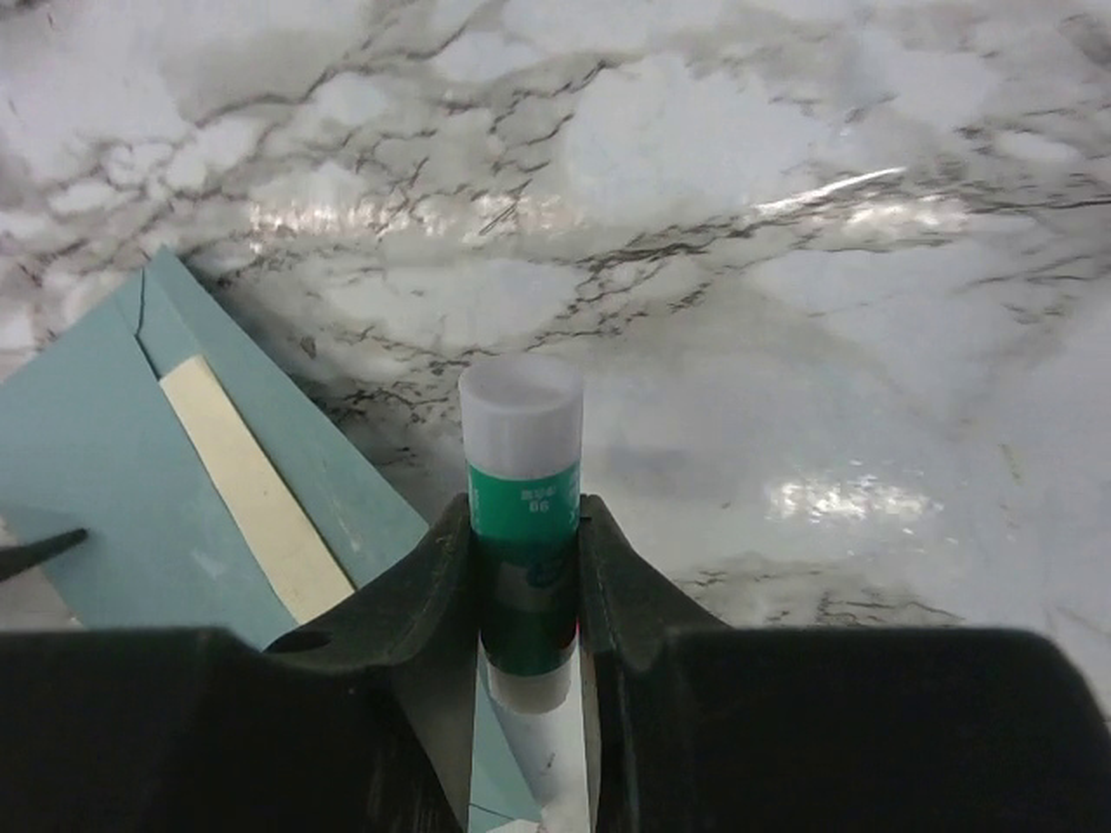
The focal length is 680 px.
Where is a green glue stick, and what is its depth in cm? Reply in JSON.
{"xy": [523, 400], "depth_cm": 10.2}
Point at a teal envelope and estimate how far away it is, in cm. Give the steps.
Pixel: (98, 455)
Edges: (60, 340), (291, 618)
Span in pixels = sqrt((291 - 60)^2 + (618 - 340)^2) = 361 px
True span: about 12.0 cm
Depth = focal length * true span / span in pixels = 680 * 12.0 / 361 = 22.6 cm
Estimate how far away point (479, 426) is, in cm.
10.3
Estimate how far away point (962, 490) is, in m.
0.18
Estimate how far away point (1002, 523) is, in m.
0.18
